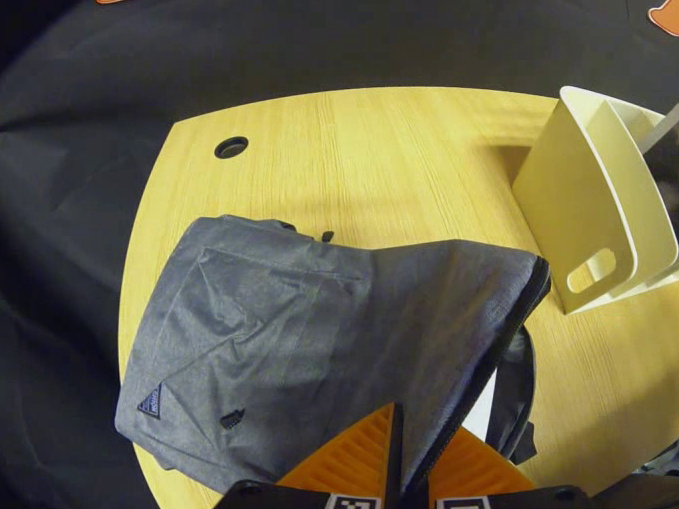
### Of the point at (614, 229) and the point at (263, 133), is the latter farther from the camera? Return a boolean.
True

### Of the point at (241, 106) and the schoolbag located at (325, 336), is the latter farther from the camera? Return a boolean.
False

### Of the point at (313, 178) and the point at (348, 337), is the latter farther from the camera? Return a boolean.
False

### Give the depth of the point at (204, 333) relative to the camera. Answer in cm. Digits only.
30.0

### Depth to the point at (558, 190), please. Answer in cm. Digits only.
29.9

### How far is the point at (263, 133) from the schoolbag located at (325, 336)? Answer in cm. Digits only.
39.7

